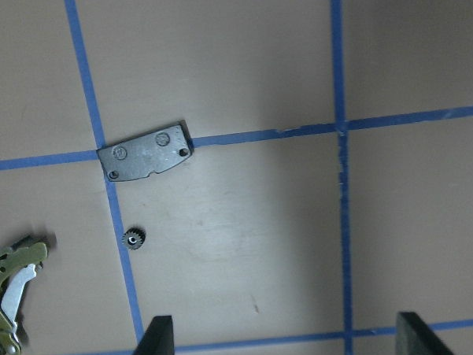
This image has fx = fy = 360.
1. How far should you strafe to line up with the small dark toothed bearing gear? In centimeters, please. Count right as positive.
-14.2
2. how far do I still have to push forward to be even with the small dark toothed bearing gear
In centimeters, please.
22.8
